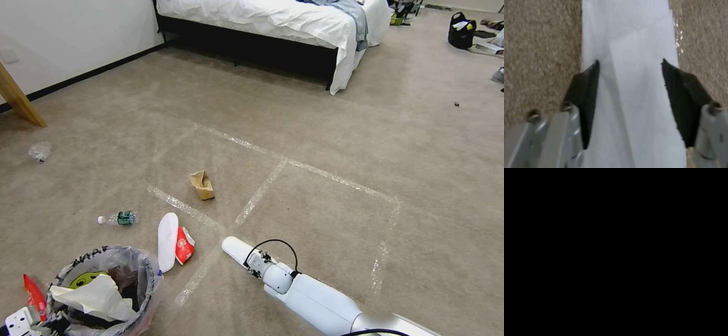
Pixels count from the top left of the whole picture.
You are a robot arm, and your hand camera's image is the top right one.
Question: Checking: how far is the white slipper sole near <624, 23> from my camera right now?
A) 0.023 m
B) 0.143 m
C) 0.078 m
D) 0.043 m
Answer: B) 0.143 m

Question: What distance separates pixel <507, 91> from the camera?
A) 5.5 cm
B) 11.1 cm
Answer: B) 11.1 cm

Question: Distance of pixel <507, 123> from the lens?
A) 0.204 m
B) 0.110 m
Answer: B) 0.110 m

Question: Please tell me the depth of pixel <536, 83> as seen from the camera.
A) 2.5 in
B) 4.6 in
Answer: B) 4.6 in

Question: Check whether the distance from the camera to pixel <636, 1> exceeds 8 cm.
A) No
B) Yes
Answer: B) Yes

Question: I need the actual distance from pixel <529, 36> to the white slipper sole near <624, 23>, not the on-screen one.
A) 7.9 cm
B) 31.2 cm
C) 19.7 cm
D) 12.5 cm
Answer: A) 7.9 cm

